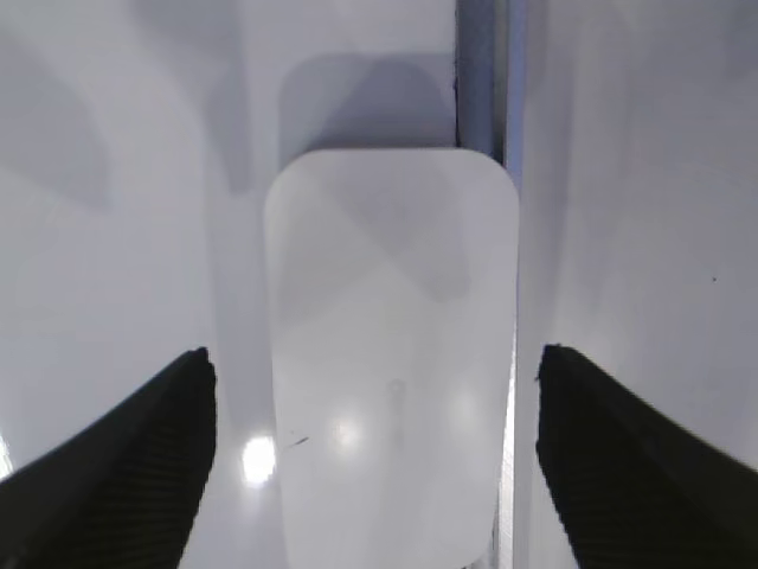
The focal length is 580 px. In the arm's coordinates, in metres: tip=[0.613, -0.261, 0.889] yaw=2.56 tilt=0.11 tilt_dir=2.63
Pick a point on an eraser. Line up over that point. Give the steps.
Eraser: at (391, 355)
Spot straight below the gripper: (362, 322)
Offset right in the image ≈ 0.007 m
Offset up in the image ≈ -0.009 m
Image right, in the arm's axes = (cos(yaw), sin(yaw)) = (cos(2.56), sin(2.56)) = (-0.836, 0.549)
Image up, in the arm's axes = (-sin(yaw), cos(yaw)) = (-0.549, -0.836)
Move = offset right × image right + offset up × image up = 0.007 × (-0.836, 0.549) + (-0.009) × (-0.549, -0.836) = (-0.001, 0.011) m
Goal = tip + move = (0.613, -0.261) + (-0.001, 0.011) = (0.612, -0.250) m
Length of the move = √((-0.001)² + 0.011²) = 0.011 m
Lined up to begin with (within 0.02 m)? 0.011 < 0.02, so yes
